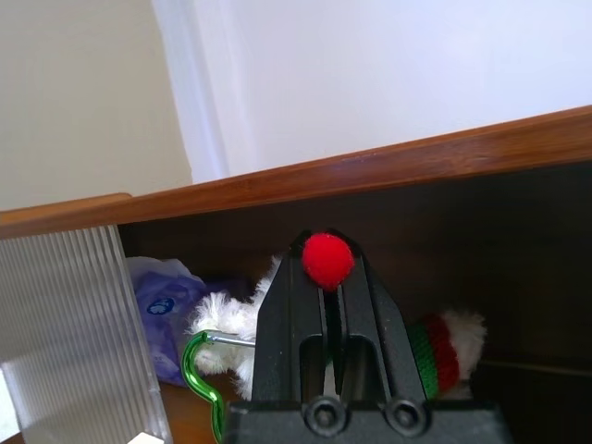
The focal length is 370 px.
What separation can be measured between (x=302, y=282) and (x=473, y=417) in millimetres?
39

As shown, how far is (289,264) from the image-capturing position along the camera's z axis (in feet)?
0.282

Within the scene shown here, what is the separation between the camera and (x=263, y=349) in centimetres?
6.9

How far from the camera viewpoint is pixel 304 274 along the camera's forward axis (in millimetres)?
83

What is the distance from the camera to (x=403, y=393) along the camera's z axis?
63 millimetres

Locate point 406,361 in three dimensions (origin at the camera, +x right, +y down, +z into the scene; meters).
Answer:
(0.021, 0.026, 0.066)

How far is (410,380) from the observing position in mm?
64

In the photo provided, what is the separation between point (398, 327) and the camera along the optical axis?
72 millimetres

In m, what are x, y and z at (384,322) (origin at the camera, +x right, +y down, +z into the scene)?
(0.018, 0.020, 0.072)

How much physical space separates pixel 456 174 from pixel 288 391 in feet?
0.222

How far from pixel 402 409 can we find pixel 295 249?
0.045 meters

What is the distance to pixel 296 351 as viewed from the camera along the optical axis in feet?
0.220

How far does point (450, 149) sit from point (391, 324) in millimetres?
50

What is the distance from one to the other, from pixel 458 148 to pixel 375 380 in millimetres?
62

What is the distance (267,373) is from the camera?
0.066 m

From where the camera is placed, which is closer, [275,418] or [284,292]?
[275,418]

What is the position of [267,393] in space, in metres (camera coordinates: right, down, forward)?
(-0.004, 0.030, 0.064)

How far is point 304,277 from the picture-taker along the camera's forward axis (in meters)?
0.082

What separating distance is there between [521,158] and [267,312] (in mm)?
72
